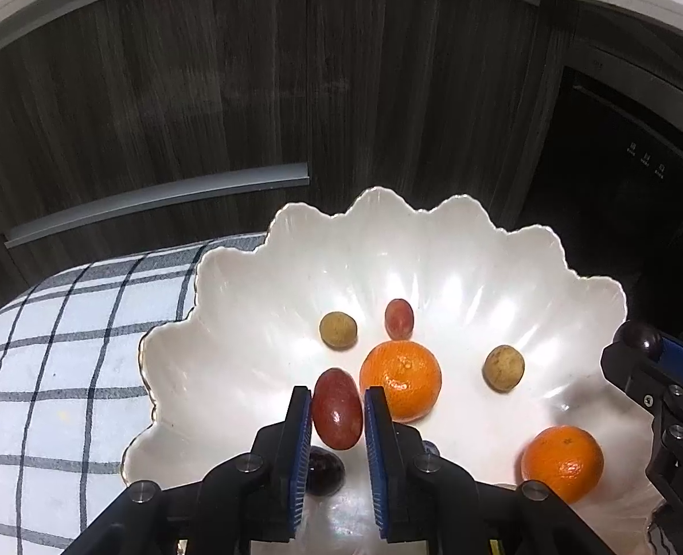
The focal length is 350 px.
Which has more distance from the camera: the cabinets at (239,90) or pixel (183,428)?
cabinets at (239,90)
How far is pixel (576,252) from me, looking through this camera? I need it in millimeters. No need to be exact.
497
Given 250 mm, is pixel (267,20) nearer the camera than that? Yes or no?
No
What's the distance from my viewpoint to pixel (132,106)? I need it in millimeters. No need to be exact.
384
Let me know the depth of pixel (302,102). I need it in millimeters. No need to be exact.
452
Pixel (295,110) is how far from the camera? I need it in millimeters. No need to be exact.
458
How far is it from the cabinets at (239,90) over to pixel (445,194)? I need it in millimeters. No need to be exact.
399
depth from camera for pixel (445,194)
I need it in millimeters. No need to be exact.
621
